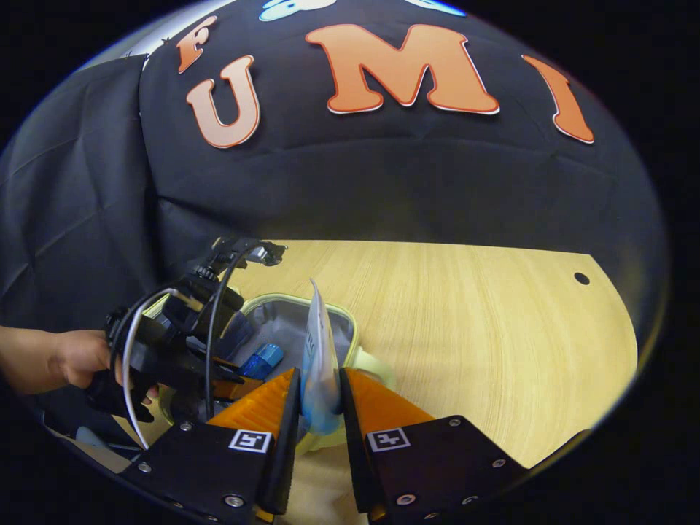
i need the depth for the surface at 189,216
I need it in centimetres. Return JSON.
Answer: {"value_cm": 67.6}
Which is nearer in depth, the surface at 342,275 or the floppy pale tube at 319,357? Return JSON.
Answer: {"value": "floppy pale tube at 319,357"}
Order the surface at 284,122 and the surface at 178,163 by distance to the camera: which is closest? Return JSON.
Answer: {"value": "surface at 284,122"}
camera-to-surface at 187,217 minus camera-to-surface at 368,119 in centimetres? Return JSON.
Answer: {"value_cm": 28.5}
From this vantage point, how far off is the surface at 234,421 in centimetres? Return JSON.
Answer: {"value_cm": 6.8}
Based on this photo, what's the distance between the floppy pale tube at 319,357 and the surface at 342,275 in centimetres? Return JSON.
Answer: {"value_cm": 42.2}
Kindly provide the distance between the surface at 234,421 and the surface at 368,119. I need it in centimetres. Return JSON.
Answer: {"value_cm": 52.3}
